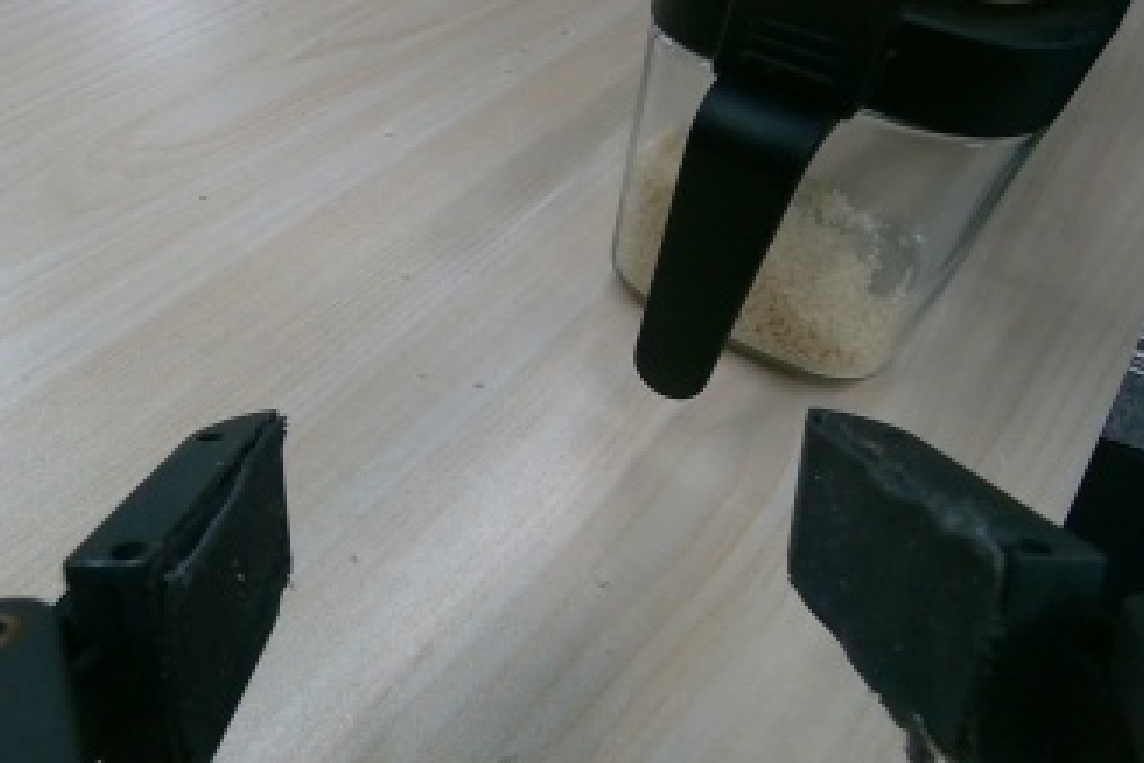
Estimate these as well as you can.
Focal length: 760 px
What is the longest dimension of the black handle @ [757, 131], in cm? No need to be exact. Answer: 5 centimetres
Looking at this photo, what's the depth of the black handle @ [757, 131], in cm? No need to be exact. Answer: 12 centimetres
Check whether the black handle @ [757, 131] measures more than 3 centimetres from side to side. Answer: Nope
